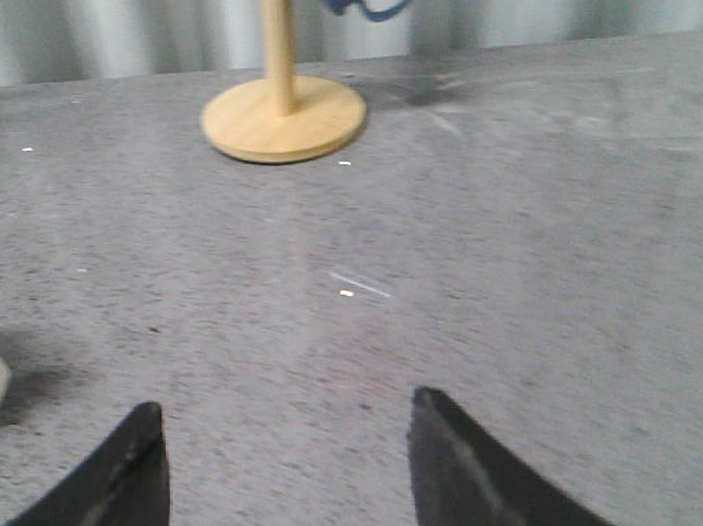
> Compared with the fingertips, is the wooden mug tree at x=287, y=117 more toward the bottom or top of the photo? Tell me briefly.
The wooden mug tree at x=287, y=117 is closer to the top edge than the fingertips.
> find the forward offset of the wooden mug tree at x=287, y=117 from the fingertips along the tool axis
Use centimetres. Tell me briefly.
42.3 cm along the approach axis.
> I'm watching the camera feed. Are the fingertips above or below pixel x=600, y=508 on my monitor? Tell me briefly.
In the photo, the fingertips are above pixel x=600, y=508.
